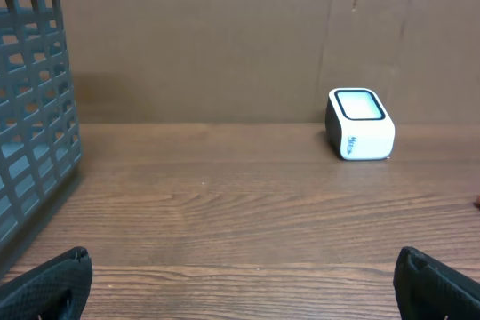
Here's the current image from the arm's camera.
Does the basket at 17,148 lie on the left-hand or right-hand side of the gripper?
A: left
B: right
Answer:
A
What's the remaining forward stroke to the basket at 17,148?
A: 18 cm
B: 11 cm
Answer:
A
